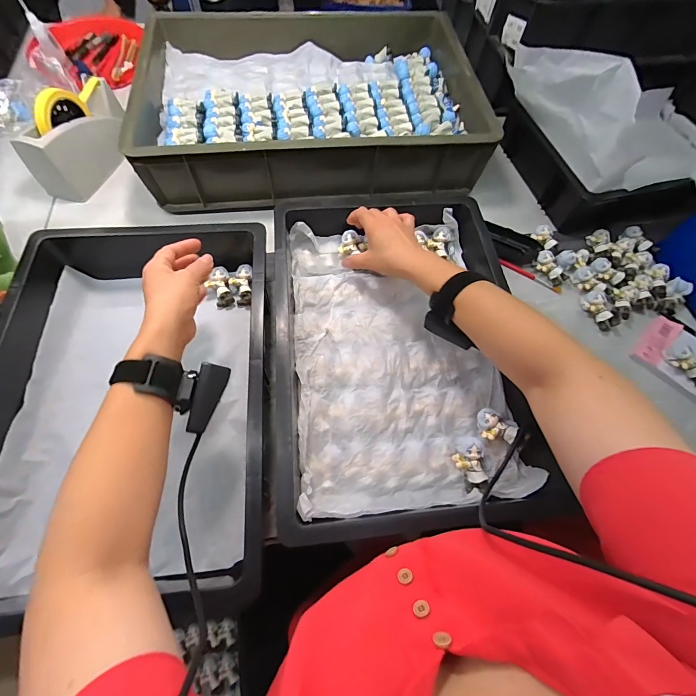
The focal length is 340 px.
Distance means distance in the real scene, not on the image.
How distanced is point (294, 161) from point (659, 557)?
0.608 meters

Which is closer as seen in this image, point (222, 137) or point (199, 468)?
point (199, 468)

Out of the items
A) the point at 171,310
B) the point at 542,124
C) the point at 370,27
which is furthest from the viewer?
the point at 370,27

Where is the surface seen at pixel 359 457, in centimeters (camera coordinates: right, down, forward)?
(1.3, 12.7, 40.0)

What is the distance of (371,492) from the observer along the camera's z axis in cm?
39.2

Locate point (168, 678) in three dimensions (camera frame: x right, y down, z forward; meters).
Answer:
(-0.099, 0.183, 0.191)

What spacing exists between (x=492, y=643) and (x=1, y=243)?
650 millimetres

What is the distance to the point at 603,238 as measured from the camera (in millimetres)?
535

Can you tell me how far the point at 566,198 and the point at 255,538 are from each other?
0.629 metres

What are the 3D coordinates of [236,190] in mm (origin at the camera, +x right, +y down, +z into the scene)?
(-186, -263, 577)

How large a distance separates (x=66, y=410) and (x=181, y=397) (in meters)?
0.231

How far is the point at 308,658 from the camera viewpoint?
0.694ft

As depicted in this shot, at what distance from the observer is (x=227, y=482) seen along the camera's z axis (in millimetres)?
399

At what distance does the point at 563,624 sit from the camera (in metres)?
0.187

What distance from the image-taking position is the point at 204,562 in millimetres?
361

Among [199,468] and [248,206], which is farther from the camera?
[248,206]

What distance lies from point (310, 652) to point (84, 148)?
758mm

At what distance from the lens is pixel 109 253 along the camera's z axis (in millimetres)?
508

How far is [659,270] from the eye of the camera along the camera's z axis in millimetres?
494

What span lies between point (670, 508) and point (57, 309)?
64.3 centimetres

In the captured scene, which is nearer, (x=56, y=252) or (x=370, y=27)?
(x=56, y=252)

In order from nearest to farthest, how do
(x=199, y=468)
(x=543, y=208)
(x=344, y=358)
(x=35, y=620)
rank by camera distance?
1. (x=35, y=620)
2. (x=199, y=468)
3. (x=344, y=358)
4. (x=543, y=208)

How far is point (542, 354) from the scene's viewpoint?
0.310 meters
